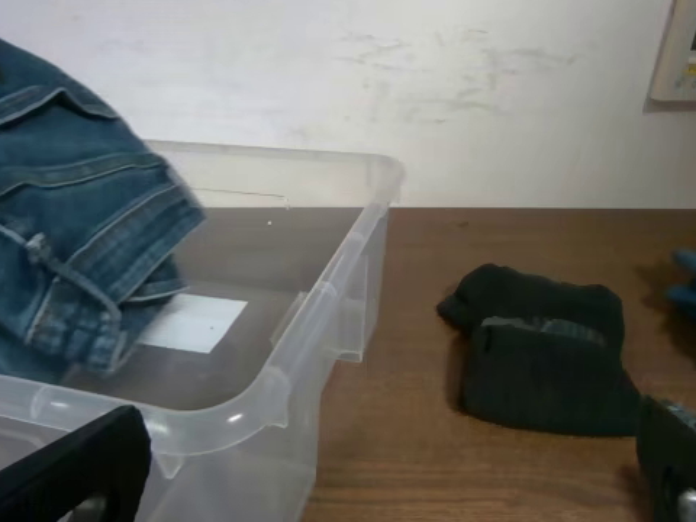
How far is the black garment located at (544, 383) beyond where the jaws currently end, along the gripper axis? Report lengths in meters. Roughly 0.174 m.
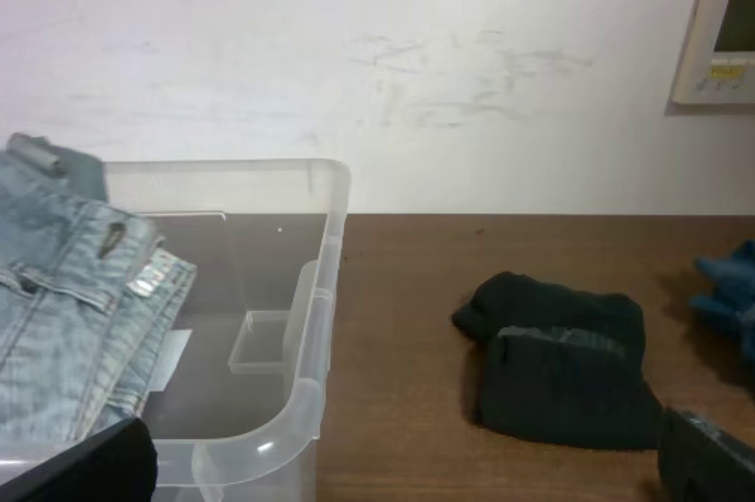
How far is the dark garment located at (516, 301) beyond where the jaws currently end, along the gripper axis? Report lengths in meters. Roughly 0.271 m.
